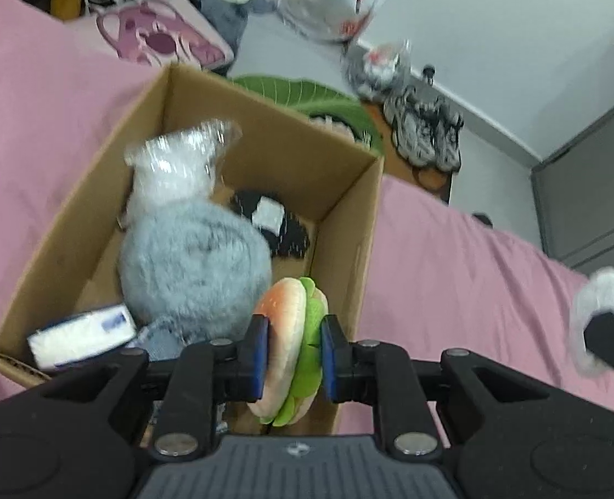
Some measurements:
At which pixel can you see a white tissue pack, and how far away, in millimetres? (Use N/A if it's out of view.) 80,336, 157 mm
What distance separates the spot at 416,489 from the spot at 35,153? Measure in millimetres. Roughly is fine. 306 mm
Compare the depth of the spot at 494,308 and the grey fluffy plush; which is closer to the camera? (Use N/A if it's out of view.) the grey fluffy plush
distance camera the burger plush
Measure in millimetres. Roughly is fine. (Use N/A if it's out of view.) 138 mm
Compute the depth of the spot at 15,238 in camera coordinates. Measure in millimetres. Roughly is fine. 220 mm
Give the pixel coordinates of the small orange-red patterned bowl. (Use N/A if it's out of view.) N/A
